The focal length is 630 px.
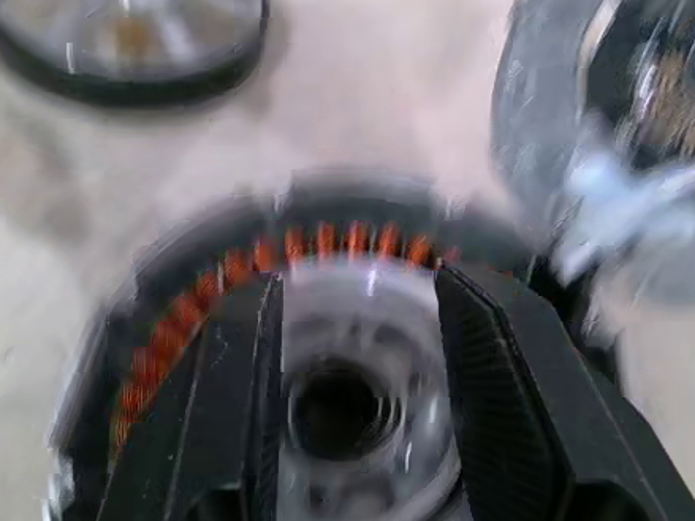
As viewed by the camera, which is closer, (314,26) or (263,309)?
(263,309)

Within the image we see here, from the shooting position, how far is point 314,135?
17.7 centimetres

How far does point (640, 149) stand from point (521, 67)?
0.03 meters

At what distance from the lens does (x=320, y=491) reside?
102 mm

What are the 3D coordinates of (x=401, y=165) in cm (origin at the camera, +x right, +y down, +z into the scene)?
(1.4, -2.5, 16.7)

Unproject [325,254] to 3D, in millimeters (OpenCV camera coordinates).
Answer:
(-4, -1, 122)

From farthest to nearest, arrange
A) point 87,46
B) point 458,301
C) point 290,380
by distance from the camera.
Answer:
point 87,46 > point 290,380 > point 458,301

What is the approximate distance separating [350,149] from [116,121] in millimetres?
75

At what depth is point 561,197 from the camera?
0.371ft

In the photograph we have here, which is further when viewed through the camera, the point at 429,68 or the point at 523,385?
the point at 429,68

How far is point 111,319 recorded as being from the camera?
0.393ft

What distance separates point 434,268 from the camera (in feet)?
0.40

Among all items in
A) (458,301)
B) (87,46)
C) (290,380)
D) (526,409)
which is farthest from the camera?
(87,46)

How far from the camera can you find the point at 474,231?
12.4 cm

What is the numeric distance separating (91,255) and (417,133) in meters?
0.09

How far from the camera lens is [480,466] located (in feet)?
0.25

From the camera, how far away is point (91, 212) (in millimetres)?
165

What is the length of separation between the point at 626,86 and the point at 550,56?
0.01 metres

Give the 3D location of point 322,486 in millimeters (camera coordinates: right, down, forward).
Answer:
(-4, 37, 103)

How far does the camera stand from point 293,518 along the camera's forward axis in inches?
3.95

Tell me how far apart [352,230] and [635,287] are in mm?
51

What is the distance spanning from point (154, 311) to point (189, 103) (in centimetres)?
8.8
